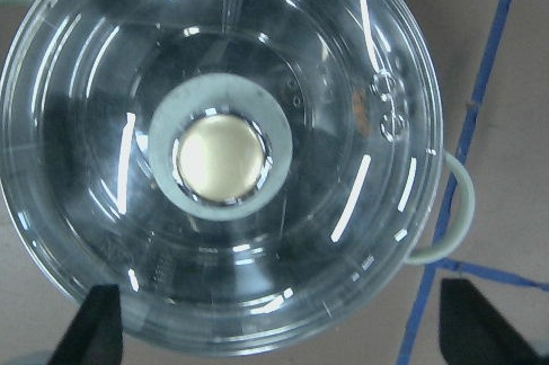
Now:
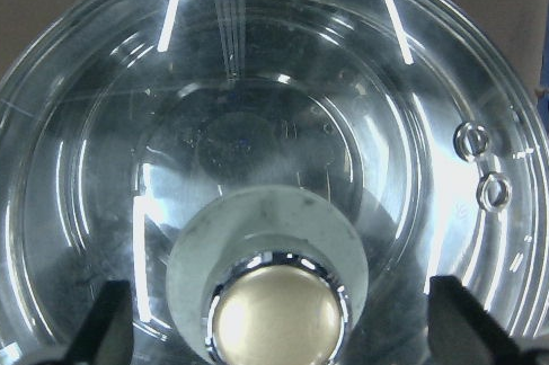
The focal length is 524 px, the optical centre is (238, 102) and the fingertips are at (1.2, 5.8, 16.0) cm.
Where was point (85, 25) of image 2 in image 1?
out of view
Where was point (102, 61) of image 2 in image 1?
out of view
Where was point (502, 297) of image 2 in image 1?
[389, 206]
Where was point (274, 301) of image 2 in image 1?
[222, 138]
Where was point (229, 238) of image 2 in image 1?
[201, 105]
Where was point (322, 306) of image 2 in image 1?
[254, 152]
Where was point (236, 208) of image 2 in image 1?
[209, 86]
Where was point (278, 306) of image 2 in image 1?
[224, 142]
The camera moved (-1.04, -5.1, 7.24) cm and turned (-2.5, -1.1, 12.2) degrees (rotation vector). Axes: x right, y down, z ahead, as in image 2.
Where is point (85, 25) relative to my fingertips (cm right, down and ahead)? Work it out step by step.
Same point in image 1: out of view, so can't triangulate
Depth by eye: about 19.8 cm
Right of the camera = (x - centre x) * depth / focal length = (85 - 238) * 19.8 / 524 = -5.8 cm
Down from the camera = (y - centre y) * depth / focal length = (25 - 102) * 19.8 / 524 = -2.9 cm
Offset = (right, down, depth) - fingertips = (-5.8, -2.9, 19.8) - (1.2, 5.8, 16.0) = (-7.0, -8.7, 3.8) cm
Between the fingers? no
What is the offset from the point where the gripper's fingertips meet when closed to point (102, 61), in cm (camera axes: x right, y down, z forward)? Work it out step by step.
Same point in image 1: out of view, so can't triangulate
Depth by eye: about 21.2 cm
Right of the camera = (x - centre x) * depth / focal length = (102 - 238) * 21.2 / 524 = -5.5 cm
Down from the camera = (y - centre y) * depth / focal length = (61 - 102) * 21.2 / 524 = -1.7 cm
Offset = (right, down, depth) - fingertips = (-5.5, -1.7, 21.2) - (1.2, 5.8, 16.0) = (-6.7, -7.5, 5.2) cm
Between the fingers? no
